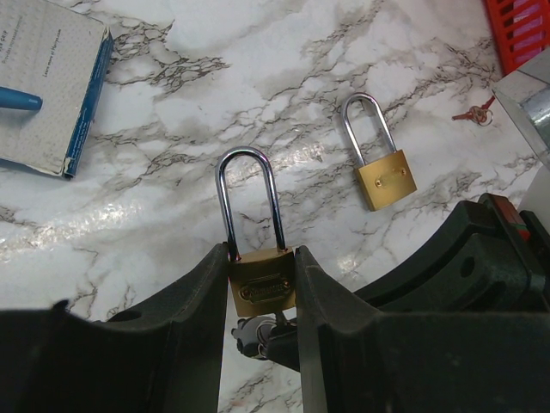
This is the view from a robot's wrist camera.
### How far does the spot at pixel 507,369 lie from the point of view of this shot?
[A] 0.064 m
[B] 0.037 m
[B] 0.037 m

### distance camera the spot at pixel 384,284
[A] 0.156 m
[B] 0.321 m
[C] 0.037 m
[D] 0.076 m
[A] 0.156 m

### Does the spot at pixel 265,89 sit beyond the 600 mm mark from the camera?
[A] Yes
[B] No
[B] No

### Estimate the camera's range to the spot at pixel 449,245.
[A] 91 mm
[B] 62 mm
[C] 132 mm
[C] 132 mm

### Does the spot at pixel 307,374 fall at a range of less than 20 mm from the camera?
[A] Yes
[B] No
[B] No

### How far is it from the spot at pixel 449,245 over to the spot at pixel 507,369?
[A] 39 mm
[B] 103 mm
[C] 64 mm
[B] 103 mm

